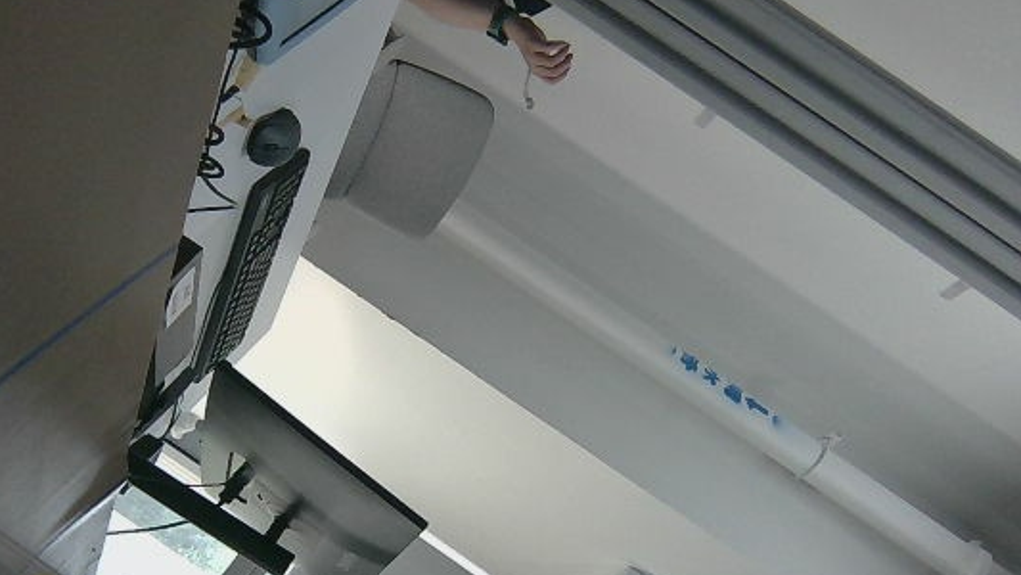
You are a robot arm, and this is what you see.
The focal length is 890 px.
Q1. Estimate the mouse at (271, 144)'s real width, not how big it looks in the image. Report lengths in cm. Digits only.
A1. 7.8

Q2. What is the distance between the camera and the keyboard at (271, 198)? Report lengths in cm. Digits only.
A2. 126.1

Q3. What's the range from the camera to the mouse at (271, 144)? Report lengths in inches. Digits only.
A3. 43.6

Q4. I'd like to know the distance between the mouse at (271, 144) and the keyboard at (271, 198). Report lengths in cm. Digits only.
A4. 15.9

